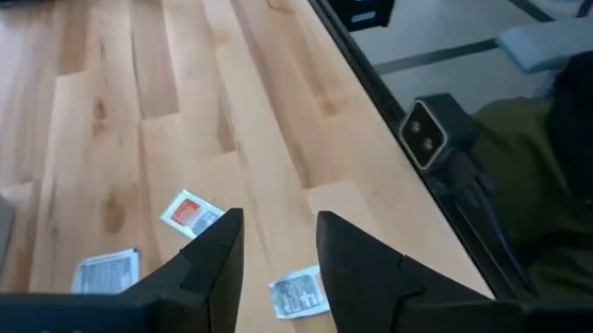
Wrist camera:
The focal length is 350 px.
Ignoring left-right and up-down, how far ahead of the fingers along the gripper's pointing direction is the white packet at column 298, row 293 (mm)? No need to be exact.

98 mm

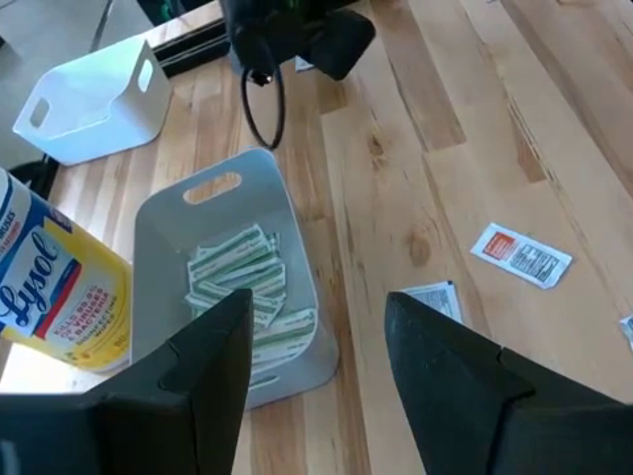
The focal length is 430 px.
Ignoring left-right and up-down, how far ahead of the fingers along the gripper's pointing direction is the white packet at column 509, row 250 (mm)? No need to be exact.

207 mm

